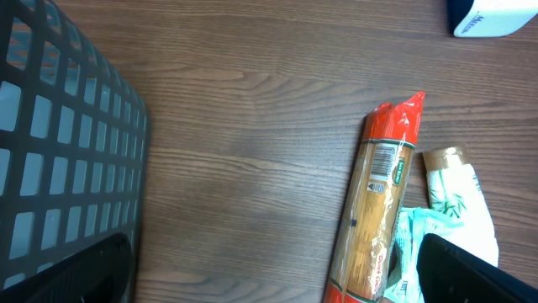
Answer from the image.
fingertips to the gold cap at (445, 158), forward component along the gripper's pointing direction only? Tell me briefly.
9.1 inches in the pointing direction.
what's the side-to-side gap from the fingers to the gold cap at (445, 158)
Tell me briefly.
Probably 8.7 inches to the right.
Vertically, in the gripper's view, how far is the white barcode scanner at (481, 18) from the jaws' center line? Tell me briefly.
Target offset 2.9 inches up.
With 30 inches more along my pointing direction, would I still be short of the white barcode scanner at (481, 18)? Write 1 for yes and 0 for no.
0
How far should you strafe to line up with the white barcode scanner at (481, 18)? Tell me briefly.
Something like 10.9 inches to the right.
